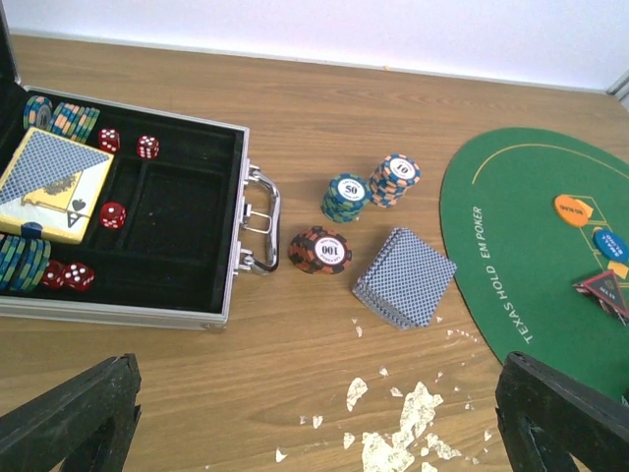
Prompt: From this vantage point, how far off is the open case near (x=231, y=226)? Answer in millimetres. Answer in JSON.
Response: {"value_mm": 323}

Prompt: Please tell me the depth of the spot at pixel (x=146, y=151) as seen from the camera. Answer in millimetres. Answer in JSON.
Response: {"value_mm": 365}

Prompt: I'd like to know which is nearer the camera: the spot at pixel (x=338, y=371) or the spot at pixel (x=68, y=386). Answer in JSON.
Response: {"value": "spot at pixel (x=68, y=386)"}

